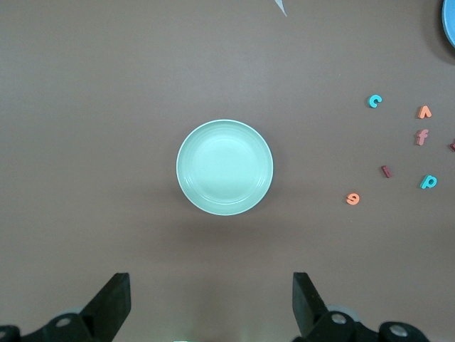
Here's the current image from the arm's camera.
Measured across, the green plate located at (225, 162) comes to 0.195 m.
In this image, the depth of the green plate located at (225, 162) is roughly 0.577 m.
